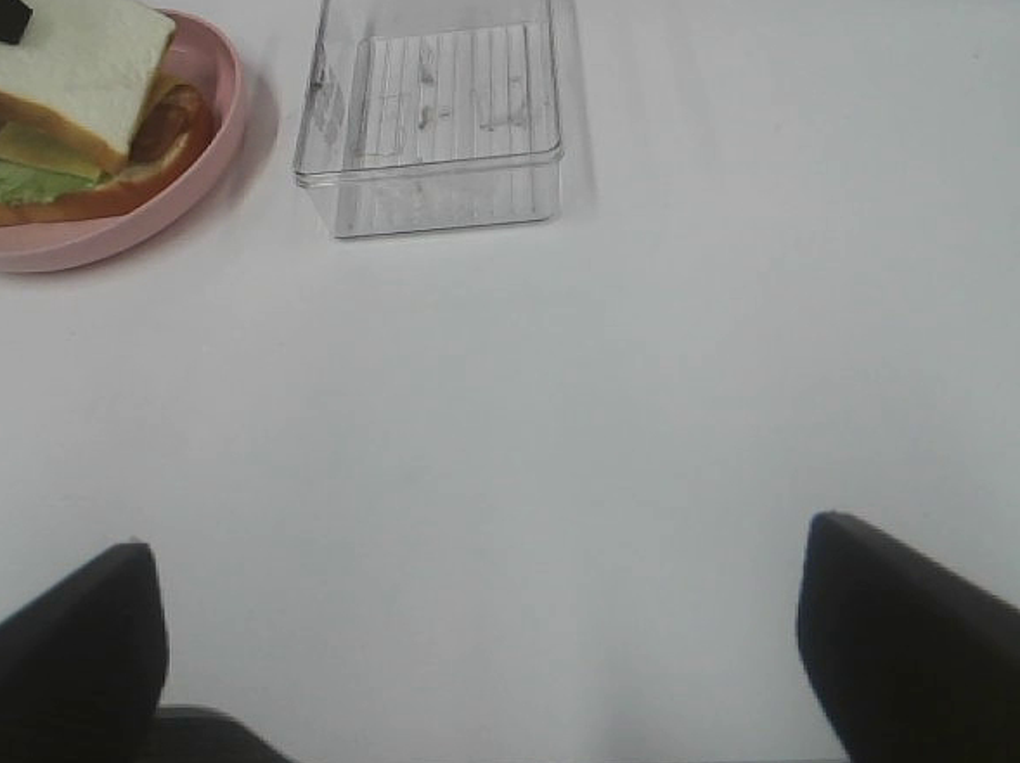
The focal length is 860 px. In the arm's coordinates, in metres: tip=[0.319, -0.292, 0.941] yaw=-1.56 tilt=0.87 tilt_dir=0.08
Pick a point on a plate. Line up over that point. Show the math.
Plate: pixel (96, 243)
Where the gripper would land: (498, 742)
Gap right in the picture ≈ -0.199 m
Gap up in the picture ≈ 0.238 m
Picture right, in the arm's axes = (cos(yaw), sin(yaw)) = (cos(-1.56), sin(-1.56)) = (0.011, -1.000)
Picture up, in the arm's axes = (-sin(yaw), cos(yaw)) = (1.000, 0.011)
Move = gap right × picture right + gap up × picture up = -0.199 × (0.011, -1.000) + 0.238 × (1.000, 0.011) = (0.236, 0.202) m
Goal = tip + move = (0.319, -0.292) + (0.236, 0.202) = (0.555, -0.090) m
Distance to move = √(0.236² + 0.202²) = 0.311 m
Lined up already (within 0.02 m)? 0.311 ≥ 0.02, so no
